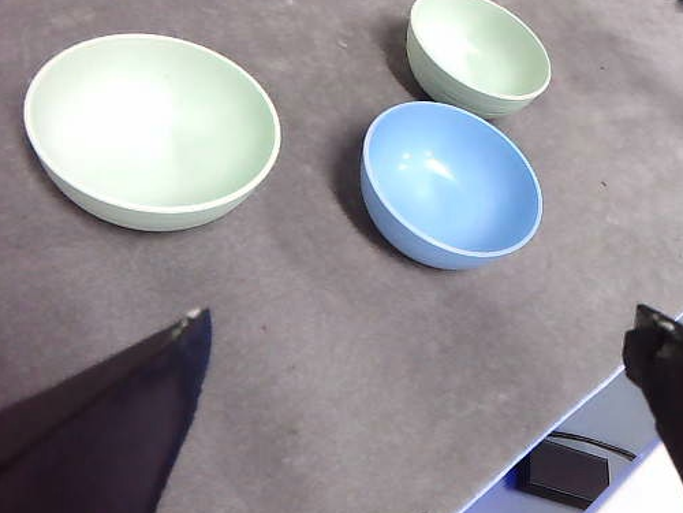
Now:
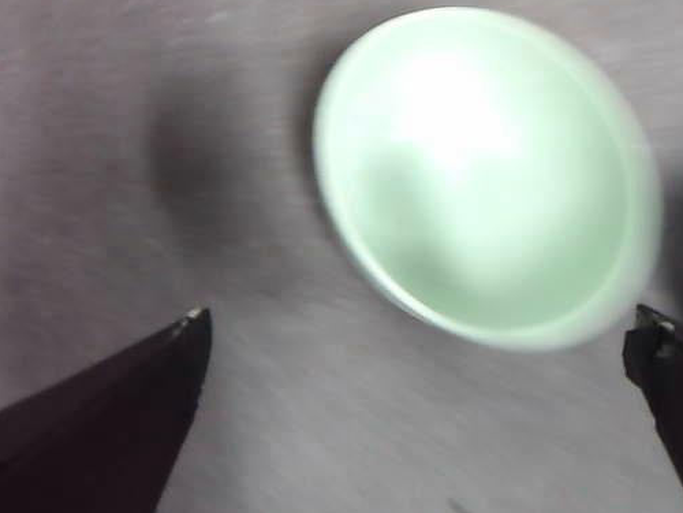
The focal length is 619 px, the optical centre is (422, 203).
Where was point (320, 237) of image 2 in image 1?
[52, 207]
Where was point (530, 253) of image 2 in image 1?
[220, 188]
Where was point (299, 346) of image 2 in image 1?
[45, 277]
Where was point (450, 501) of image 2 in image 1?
hidden
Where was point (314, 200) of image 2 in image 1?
[43, 185]
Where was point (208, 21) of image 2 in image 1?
out of view
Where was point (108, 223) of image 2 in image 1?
out of view
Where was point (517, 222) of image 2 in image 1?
[209, 172]
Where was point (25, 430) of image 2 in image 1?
on the gripper
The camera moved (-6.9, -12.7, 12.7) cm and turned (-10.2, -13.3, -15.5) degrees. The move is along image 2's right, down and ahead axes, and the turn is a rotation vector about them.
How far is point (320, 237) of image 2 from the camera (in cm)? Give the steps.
In image 1: (52, 207)
Lens distortion: small
Without the rotation = (52, 207) rotated by (10.2, 13.3, 15.5) degrees = (243, 28)
Shift in y = 28 - 237 = -209 px
Pixels from centre = 28 - 203 = -175 px
Depth = (focal length * move down - pixels from centre * move ahead) / shift = (619 * (-12.7) - (-175) * 12.7) / (-209) = (-7861.3 - (-2222.5)) / (-209) = -5638.8 / (-209) = 27.0 cm
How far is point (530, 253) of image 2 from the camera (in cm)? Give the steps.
In image 1: (220, 188)
Lens distortion: small
Without the rotation = (220, 188) rotated by (10.2, 13.3, 15.5) degrees = (392, 46)
Shift in y = 46 - 253 = -207 px
Pixels from centre = 46 - 203 = -157 px
Depth = (focal length * move down - pixels from centre * move ahead) / shift = (619 * (-12.7) - (-157) * 12.7) / (-207) = (-7861.3 - (-1993.9)) / (-207) = -5867.4 / (-207) = 28.3 cm
